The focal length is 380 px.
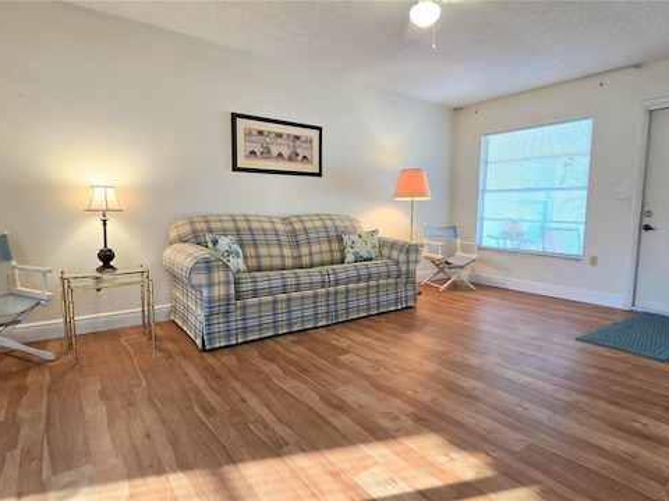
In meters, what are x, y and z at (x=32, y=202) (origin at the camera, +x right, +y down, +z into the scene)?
(-2.13, -0.34, 2.67)

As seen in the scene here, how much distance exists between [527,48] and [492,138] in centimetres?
179

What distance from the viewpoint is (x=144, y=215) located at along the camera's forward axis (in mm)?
3094

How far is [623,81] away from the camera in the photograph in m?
3.77

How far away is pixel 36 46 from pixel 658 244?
17.8 feet

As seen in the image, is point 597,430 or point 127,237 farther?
point 127,237

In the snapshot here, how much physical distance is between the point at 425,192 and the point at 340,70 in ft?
5.14

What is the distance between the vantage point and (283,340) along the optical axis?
9.31 feet

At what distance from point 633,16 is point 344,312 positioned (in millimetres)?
3033

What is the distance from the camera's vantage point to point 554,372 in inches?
91.6

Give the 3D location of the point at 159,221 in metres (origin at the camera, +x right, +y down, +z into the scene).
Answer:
(-1.46, -0.24, 3.17)

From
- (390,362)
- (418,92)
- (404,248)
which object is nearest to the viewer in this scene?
(390,362)

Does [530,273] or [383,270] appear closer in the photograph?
[383,270]

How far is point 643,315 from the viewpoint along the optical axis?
143 inches

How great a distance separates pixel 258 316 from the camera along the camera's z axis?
2793 millimetres

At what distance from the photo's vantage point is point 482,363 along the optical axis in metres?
2.43

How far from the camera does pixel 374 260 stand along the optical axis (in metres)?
3.67

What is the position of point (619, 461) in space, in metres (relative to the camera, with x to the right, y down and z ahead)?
(1.12, 0.83, 1.51)

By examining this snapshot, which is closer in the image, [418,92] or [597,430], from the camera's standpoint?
[597,430]

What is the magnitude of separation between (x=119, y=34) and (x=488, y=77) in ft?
11.2

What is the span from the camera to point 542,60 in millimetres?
3539

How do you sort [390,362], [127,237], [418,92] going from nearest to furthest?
1. [390,362]
2. [127,237]
3. [418,92]

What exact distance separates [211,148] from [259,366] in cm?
201
